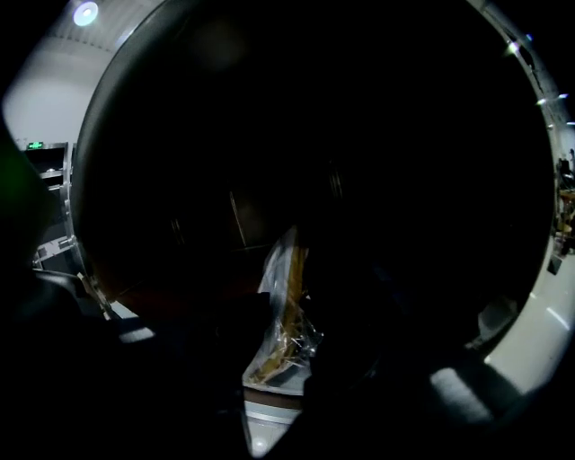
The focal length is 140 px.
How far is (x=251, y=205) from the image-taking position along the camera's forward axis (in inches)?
18.22

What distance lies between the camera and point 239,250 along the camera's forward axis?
0.514 metres

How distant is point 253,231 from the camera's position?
18.99 inches

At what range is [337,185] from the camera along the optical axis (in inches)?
15.59

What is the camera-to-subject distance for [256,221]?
473 millimetres

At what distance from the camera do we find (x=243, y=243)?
50.4cm

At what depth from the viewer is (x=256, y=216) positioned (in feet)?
1.536

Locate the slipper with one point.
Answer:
(283, 315)
